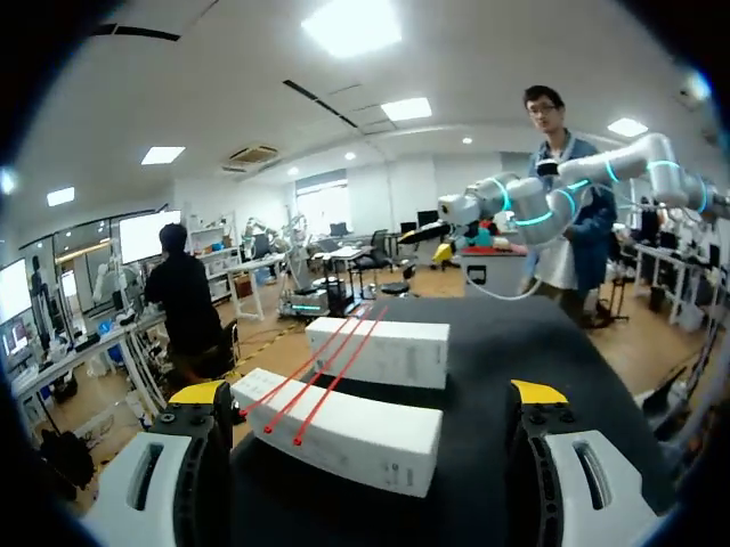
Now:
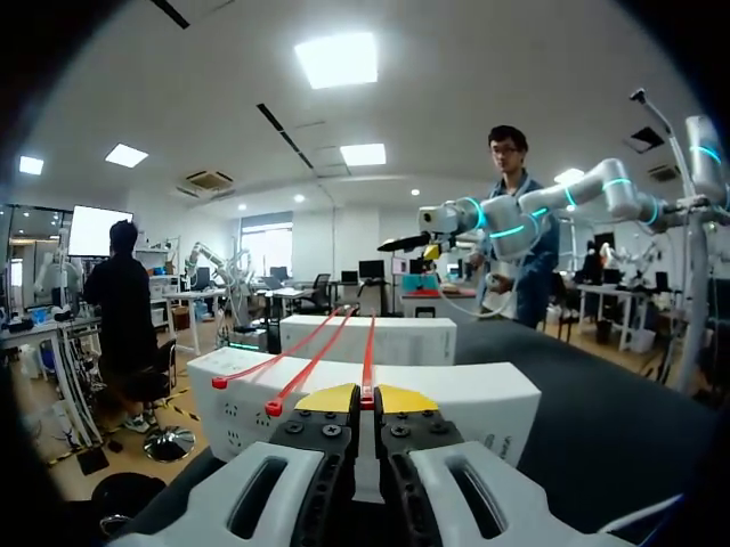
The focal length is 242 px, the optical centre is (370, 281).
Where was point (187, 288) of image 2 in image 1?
[248, 257]
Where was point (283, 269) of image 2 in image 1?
[342, 225]
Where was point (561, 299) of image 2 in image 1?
[617, 259]
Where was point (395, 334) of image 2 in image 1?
[394, 343]
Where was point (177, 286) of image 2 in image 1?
[237, 257]
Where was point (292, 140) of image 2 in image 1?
[329, 106]
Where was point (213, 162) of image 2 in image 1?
[253, 139]
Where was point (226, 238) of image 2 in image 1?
[281, 203]
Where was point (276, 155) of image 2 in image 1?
[316, 121]
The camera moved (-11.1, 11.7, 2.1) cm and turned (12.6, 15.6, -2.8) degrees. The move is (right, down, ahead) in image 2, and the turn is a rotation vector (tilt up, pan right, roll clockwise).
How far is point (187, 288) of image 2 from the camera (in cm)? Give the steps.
Same point in image 1: (248, 257)
Lens distortion: too large to triangulate
Estimated depth ≈ 407.0 cm
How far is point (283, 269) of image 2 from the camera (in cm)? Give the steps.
Same point in image 1: (342, 225)
Lens distortion: small
Corrected for the turn = (342, 225) rotated by (-12.6, -15.6, 2.8) degrees = (274, 275)
Parallax in x = 274 - 283 = -9 px, too small to triangulate
Estimated depth ≈ 542.2 cm
